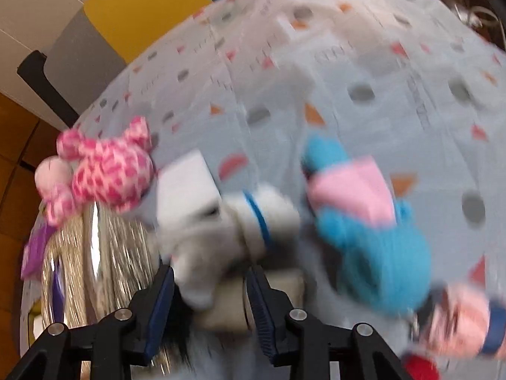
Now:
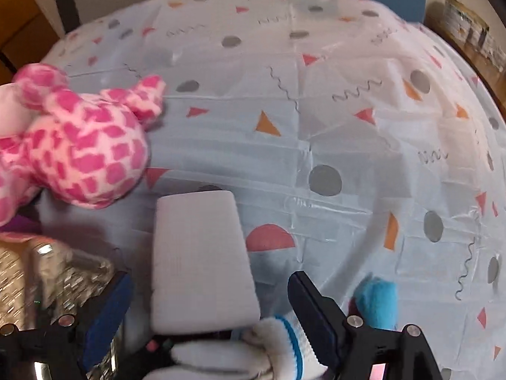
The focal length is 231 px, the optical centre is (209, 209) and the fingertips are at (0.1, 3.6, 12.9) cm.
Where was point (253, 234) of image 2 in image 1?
[222, 168]
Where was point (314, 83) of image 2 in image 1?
[237, 67]
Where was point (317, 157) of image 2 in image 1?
[248, 105]
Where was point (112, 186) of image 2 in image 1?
[131, 181]
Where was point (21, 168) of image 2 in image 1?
[75, 200]
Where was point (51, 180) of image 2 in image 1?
[96, 194]
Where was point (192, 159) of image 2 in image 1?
[178, 152]
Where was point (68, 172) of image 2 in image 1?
[103, 181]
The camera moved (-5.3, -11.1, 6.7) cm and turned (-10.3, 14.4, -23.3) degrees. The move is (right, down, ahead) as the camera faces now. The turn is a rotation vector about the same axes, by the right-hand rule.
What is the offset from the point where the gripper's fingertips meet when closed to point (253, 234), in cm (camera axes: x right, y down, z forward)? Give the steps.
In image 1: (222, 168)
Lens distortion: small
Without the rotation = (222, 168) rotated by (10.3, -14.4, 23.3) degrees = (189, 121)
Disparity in y = 121 - 234 = -113 px
Pixels from centre = 121 - 209 = -88 px
Depth = (focal length * move down - pixels from centre * move ahead) / disparity = (231 * (-11.1) - (-88) * 6.7) / (-113) = (-2564.1 - (-589.6)) / (-113) = -1974.5 / (-113) = 17.5 cm
Right of the camera = (x - centre x) * depth / focal length = (253 - 209) * 17.5 / 231 = 3.3 cm
Down from the camera = (y - centre y) * depth / focal length = (234 - 209) * 17.5 / 231 = 1.9 cm
Offset = (right, down, depth) - fingertips = (3.3, 1.9, 17.5) - (0.1, 3.6, 12.9) = (3.2, -1.7, 4.6) cm
Between the fingers? no
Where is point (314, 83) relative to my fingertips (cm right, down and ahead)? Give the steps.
In image 1: (237, 67)
Lens distortion: significant, but it mostly cancels in the depth
Without the rotation = (237, 67) rotated by (10.3, -14.4, 23.3) degrees = (248, 23)
Disparity in x = 248 - 314 = -66 px
Pixels from centre = 248 - 209 = 39 px
Depth = (focal length * move right - pixels from centre * move ahead) / disparity = (231 * (-5.3) - 39 * 6.7) / (-66) = (-1224.3 - 261.3) / (-66) = -1485.6 / (-66) = 22.5 cm
Right of the camera ≈ 12.6 cm
Down from the camera ≈ -15.0 cm
Offset = (right, down, depth) - fingertips = (12.6, -15.0, 22.5) - (0.1, 3.6, 12.9) = (12.5, -18.6, 9.6) cm
Between the fingers? no
